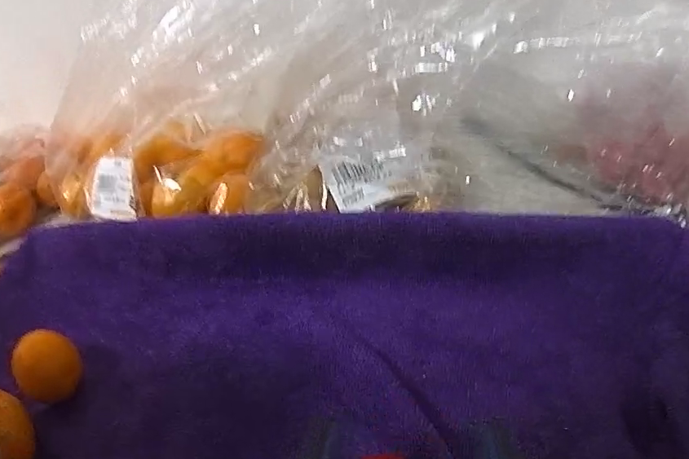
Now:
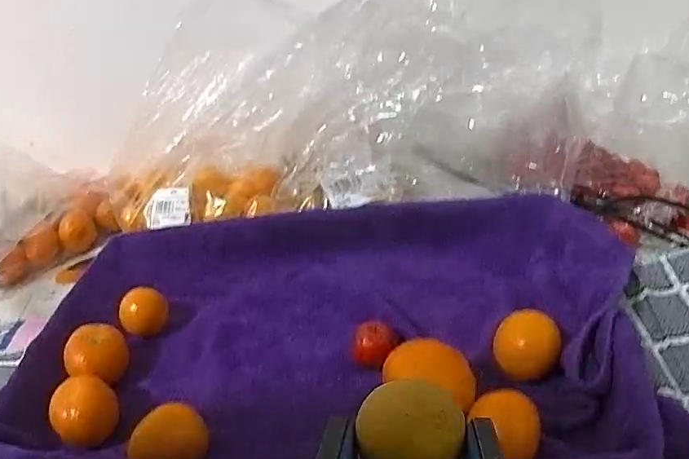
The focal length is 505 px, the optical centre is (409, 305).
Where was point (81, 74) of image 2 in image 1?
[28, 6]
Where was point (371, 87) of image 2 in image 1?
[407, 20]
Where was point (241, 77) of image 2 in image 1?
[216, 1]
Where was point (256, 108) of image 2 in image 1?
[234, 46]
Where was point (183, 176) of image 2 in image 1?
[130, 141]
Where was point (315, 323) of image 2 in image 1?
[292, 419]
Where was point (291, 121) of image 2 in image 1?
[283, 67]
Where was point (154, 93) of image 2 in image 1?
[97, 27]
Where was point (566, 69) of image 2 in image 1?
out of view
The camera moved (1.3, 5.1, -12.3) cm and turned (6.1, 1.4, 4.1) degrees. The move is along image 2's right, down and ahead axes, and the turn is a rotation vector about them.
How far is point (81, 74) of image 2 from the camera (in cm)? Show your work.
Same point in image 1: (28, 6)
Lens distortion: too large to triangulate
Estimated depth ≈ 39.1 cm
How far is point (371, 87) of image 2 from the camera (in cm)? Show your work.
Same point in image 1: (407, 20)
Lens distortion: too large to triangulate
Estimated depth ≈ 33.0 cm
